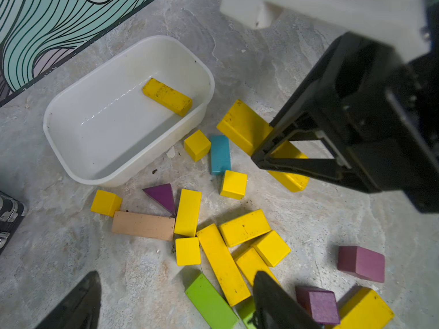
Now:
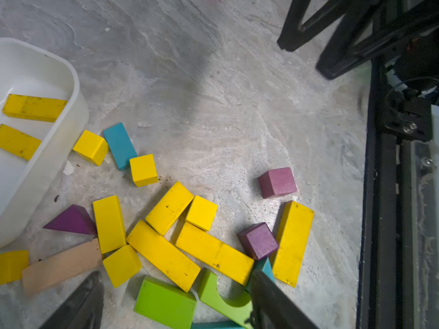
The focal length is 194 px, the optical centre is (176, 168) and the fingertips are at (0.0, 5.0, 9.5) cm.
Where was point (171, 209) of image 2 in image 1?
[246, 230]
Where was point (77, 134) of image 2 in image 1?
[189, 129]
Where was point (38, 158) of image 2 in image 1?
[163, 139]
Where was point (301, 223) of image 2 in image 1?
[372, 317]
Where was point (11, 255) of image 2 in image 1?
[114, 197]
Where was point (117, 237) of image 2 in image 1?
[190, 226]
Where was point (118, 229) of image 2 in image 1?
[193, 221]
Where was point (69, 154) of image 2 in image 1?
[176, 142]
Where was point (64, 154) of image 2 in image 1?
[174, 141]
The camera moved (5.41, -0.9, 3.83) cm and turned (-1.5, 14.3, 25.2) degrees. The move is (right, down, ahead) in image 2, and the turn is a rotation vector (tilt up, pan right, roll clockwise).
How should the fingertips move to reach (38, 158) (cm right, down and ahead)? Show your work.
In image 1: (163, 139)
Lens distortion: small
With the camera's turn undone = (163, 139) rotated by (1.5, -14.3, -25.2) degrees = (101, 152)
Shift in x = 101 - 38 = 63 px
Pixels from centre = 101 - 176 = -75 px
Depth = (focal length * move right - pixels from centre * move ahead) / shift = (194 * 5.41 - (-75) * 3.83) / 63 = (1049.54 - (-287.25)) / 63 = 1336.79 / 63 = 21.2 cm
Right of the camera = (x - centre x) * depth / focal length = (38 - 176) * 21.2 / 194 = -15.1 cm
Down from the camera = (y - centre y) * depth / focal length = (158 - 168) * 21.2 / 194 = -1.1 cm
From the fingertips = (right, down, depth) - fingertips = (-15.1, -1.1, 21.2) - (0.0, 5.0, 9.5) = (-15.1, -6.1, 11.7) cm
Would closing now pinch that exact spot? no
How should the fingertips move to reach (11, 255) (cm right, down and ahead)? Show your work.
In image 1: (114, 197)
Lens distortion: small
With the camera's turn undone = (114, 197) rotated by (1.5, -14.3, -25.2) degrees = (77, 232)
Shift in x = 77 - 11 = 66 px
Pixels from centre = 77 - 176 = -99 px
Depth = (focal length * move right - pixels from centre * move ahead) / shift = (194 * 5.41 - (-99) * 3.83) / 66 = (1049.54 - (-379.17)) / 66 = 1428.71 / 66 = 21.6 cm
Right of the camera: about -18.4 cm
Down from the camera: about 9.2 cm
From the fingertips = (right, down, depth) - fingertips = (-18.4, 9.2, 21.6) - (0.0, 5.0, 9.5) = (-18.4, 4.2, 12.1) cm
Would closing now pinch that exact spot? no
